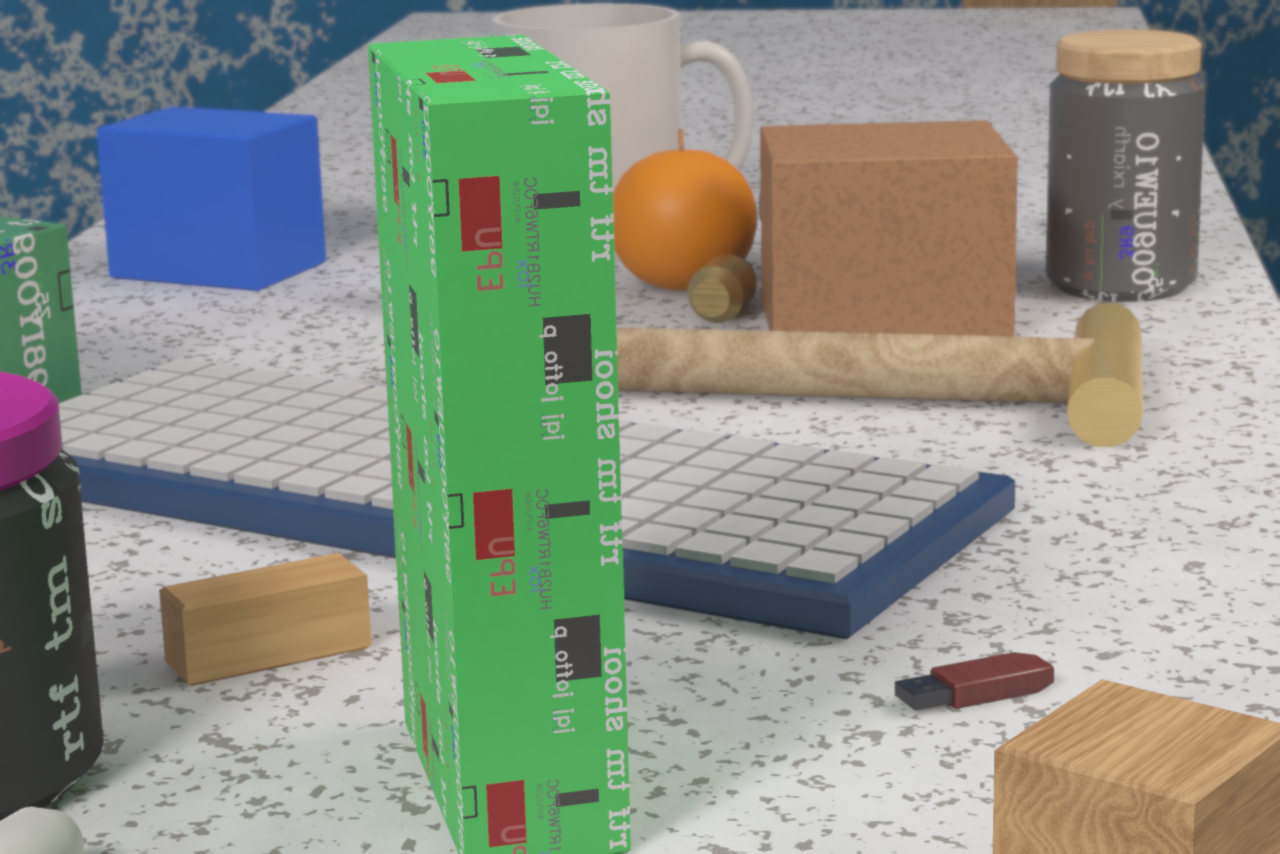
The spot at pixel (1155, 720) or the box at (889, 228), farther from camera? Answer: the box at (889, 228)
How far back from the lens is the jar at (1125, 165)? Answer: approximately 1.106 metres
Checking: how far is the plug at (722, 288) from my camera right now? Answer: approximately 1.099 metres
